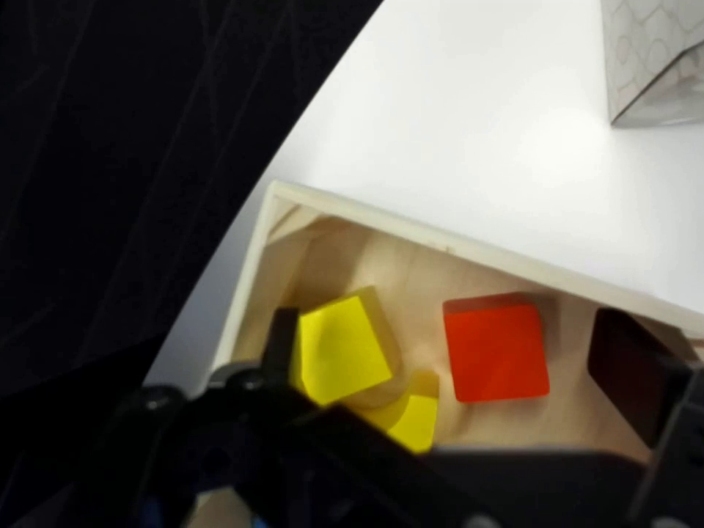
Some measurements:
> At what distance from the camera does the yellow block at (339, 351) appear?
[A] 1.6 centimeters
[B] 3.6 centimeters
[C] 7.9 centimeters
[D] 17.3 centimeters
D
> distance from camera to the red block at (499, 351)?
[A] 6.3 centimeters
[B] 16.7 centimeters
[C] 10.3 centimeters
B
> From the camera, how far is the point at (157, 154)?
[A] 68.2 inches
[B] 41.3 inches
B
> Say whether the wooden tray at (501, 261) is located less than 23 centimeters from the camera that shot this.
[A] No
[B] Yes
B
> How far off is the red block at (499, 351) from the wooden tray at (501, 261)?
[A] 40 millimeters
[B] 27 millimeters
A
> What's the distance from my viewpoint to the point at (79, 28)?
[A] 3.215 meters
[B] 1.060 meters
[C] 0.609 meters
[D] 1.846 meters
B
